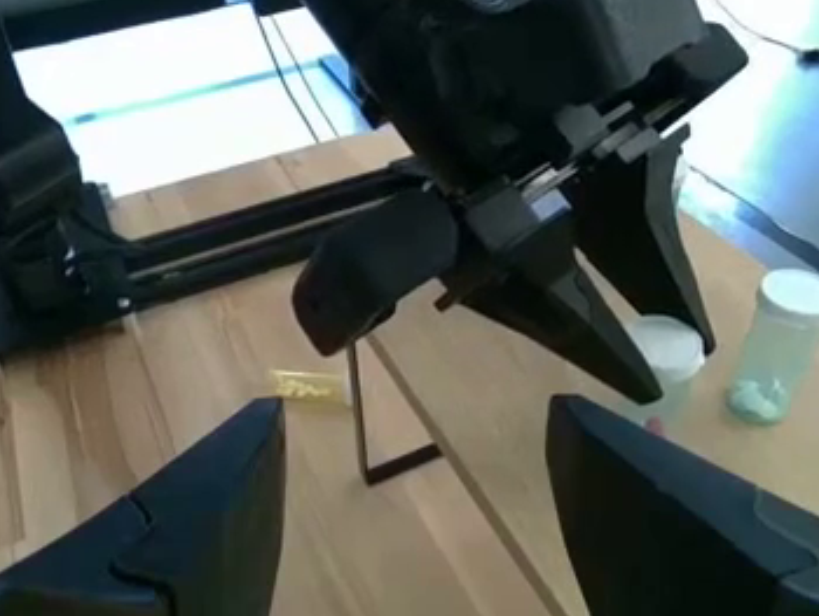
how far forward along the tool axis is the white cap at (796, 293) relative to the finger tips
~6.4 inches
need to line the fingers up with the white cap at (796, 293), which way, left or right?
right
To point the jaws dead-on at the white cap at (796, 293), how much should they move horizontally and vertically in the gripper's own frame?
right by 5.9 inches, down by 1.6 inches
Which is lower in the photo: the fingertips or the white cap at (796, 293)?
the fingertips
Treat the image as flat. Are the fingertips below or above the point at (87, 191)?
below
